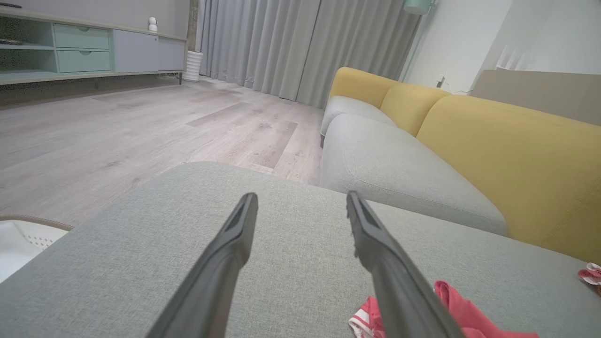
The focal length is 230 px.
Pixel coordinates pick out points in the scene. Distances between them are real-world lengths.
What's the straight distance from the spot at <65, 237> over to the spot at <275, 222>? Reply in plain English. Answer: Somewhere around 0.8 feet.
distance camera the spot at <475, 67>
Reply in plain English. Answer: It's about 5.5 feet away.
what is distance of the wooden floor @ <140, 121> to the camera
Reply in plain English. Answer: About 4.8 feet from the camera.
